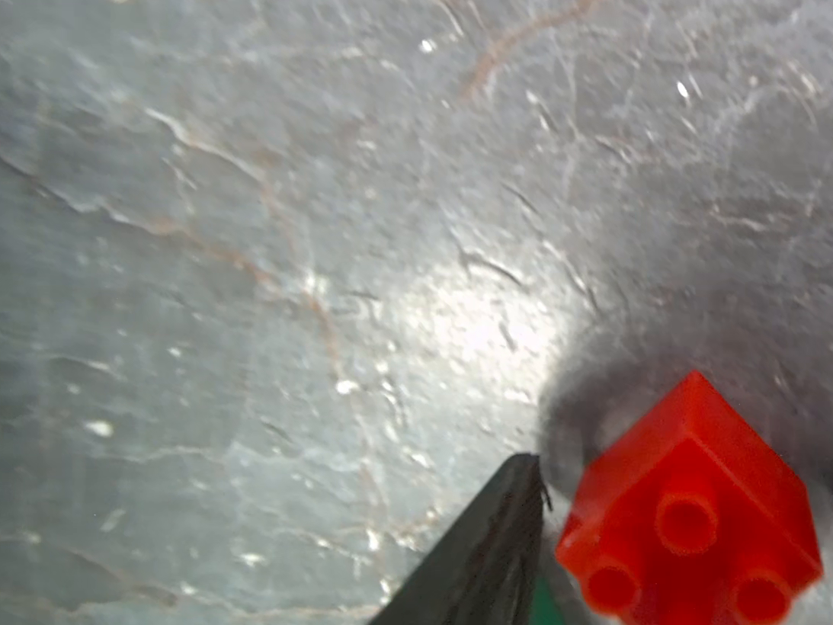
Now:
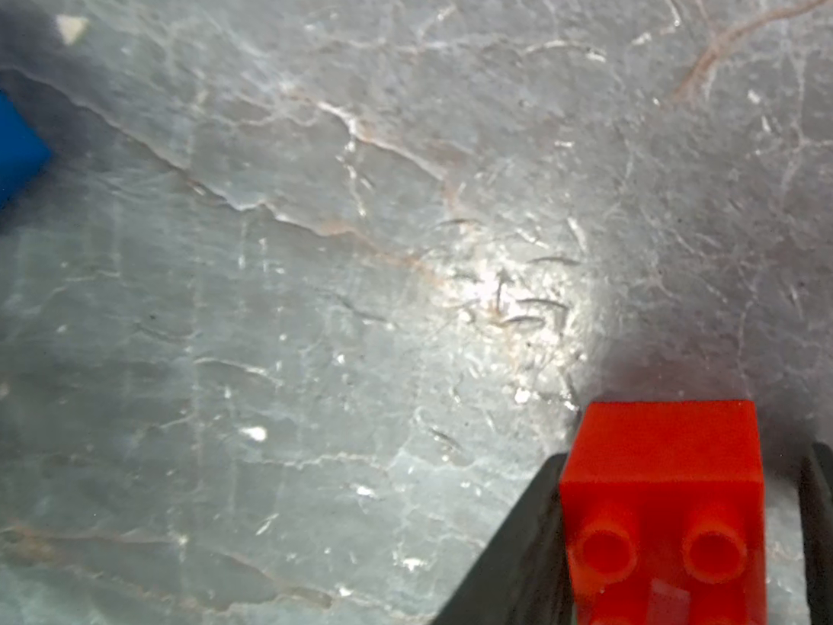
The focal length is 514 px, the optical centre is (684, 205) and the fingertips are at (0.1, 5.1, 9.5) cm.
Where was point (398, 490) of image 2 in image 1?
[233, 483]
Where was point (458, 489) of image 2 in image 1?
[290, 481]
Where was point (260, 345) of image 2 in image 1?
[101, 341]
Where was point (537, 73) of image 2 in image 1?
[339, 80]
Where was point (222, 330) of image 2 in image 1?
[67, 327]
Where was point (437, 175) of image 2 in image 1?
[256, 176]
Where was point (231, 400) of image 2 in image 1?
[76, 396]
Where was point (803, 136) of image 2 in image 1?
[578, 132]
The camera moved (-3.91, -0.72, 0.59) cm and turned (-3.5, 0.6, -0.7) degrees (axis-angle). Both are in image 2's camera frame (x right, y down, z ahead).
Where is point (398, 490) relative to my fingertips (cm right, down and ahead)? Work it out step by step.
In image 1: (233, 483)
Lens distortion: small
Without the rotation = (233, 483) rotated by (3.5, -0.6, 0.7) degrees = (234, 441)
Parallax in x = 234 - 398 = -164 px
Pixels from centre = 234 - 684 = -450 px
Depth = (focal length · move right - pixels from centre · move ahead) / parallax = (514 · (-3.91) - (-450) · 0.59) / (-164) = (-2009.74 - (-265.5)) / (-164) = -1744.24 / (-164) = 10.6 cm
Right of the camera ≈ -5.9 cm
Down from the camera ≈ 5.5 cm
Offset = (right, down, depth) - fingertips = (-5.9, 5.5, 10.6) - (0.1, 5.1, 9.5) = (-6.0, 0.4, 1.1) cm
Between the fingers? no
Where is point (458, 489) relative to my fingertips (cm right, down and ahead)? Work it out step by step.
In image 1: (290, 481)
Lens distortion: small
Without the rotation = (290, 481) rotated by (3.5, -0.6, 0.7) degrees = (290, 439)
Parallax in x = 290 - 458 = -168 px
Pixels from centre = 290 - 684 = -394 px
Depth = (focal length · move right - pixels from centre · move ahead) / parallax = (514 · (-3.91) - (-394) · 0.59) / (-168) = (-2009.74 - (-232.46)) / (-168) = -1777.28 / (-168) = 10.6 cm
Right of the camera ≈ -4.7 cm
Down from the camera ≈ 5.5 cm
Offset = (right, down, depth) - fingertips = (-4.7, 5.5, 10.6) - (0.1, 5.1, 9.5) = (-4.8, 0.4, 1.1) cm
Between the fingers? maybe
